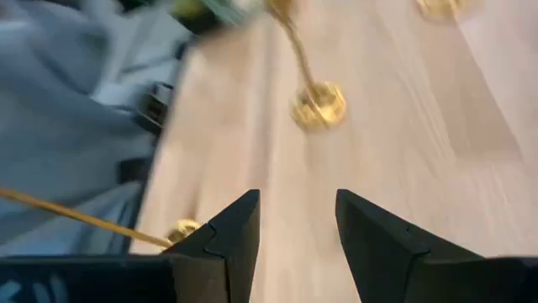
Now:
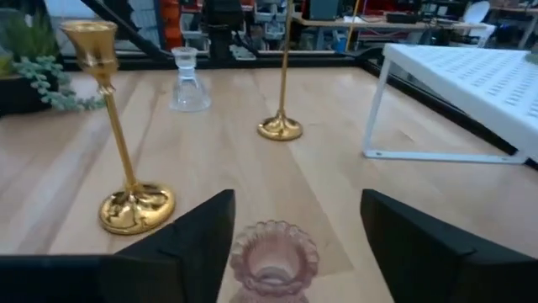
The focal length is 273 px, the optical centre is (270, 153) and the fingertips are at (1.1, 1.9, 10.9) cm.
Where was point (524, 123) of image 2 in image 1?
out of view
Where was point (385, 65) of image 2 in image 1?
out of view
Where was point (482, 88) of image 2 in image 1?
out of view
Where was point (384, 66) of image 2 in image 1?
out of view
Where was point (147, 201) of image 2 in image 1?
[324, 103]
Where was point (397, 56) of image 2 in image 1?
out of view
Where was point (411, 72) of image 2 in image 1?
out of view
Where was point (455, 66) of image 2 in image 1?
out of view
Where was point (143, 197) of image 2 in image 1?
[321, 100]
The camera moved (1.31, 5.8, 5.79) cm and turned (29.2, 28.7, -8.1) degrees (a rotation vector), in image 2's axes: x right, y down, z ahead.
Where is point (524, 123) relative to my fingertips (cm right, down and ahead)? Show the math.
In image 1: out of view, so can't triangulate
Depth ≈ 13.4 cm
Right of the camera = (x - centre x) · depth / focal length = (524 - 270) · 13.4 / 273 = 12.5 cm
Down from the camera = (y - centre y) · depth / focal length = (123 - 153) · 13.4 / 273 = -1.5 cm
From the fingertips = (right, down, depth) - fingertips = (12.5, -1.5, 13.4) - (1.1, 1.9, 10.9) = (11.4, -3.4, 2.5) cm
Between the fingers? no
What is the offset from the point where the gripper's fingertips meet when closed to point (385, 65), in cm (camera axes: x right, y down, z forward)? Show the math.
In image 1: out of view, so can't triangulate
Depth ≈ 30.2 cm
Right of the camera ≈ 12.9 cm
Down from the camera ≈ -9.9 cm
From the fingertips = (right, down, depth) - fingertips = (12.9, -9.9, 30.2) - (1.1, 1.9, 10.9) = (11.8, -11.8, 19.3) cm
Between the fingers? no
